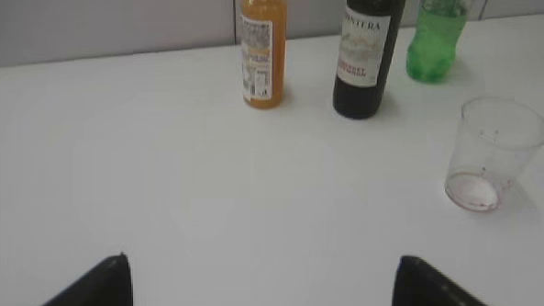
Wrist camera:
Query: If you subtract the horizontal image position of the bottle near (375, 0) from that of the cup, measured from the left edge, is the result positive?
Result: yes
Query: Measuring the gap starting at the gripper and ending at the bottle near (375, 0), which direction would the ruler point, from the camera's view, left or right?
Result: right
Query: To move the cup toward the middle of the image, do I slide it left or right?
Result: left
